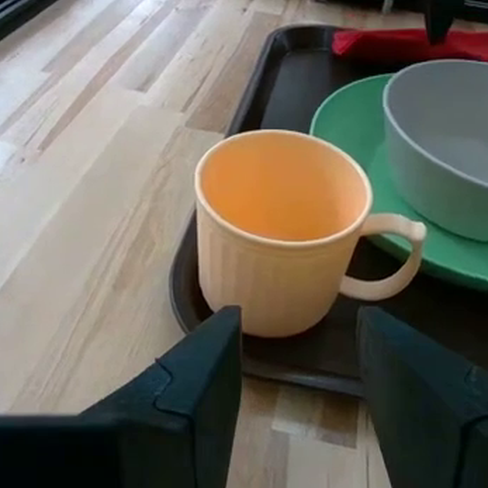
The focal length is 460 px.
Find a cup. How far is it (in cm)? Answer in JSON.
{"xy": [284, 220], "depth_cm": 28.0}
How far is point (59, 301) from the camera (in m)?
0.274
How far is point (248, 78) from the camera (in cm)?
47.8
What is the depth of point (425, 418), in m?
0.072
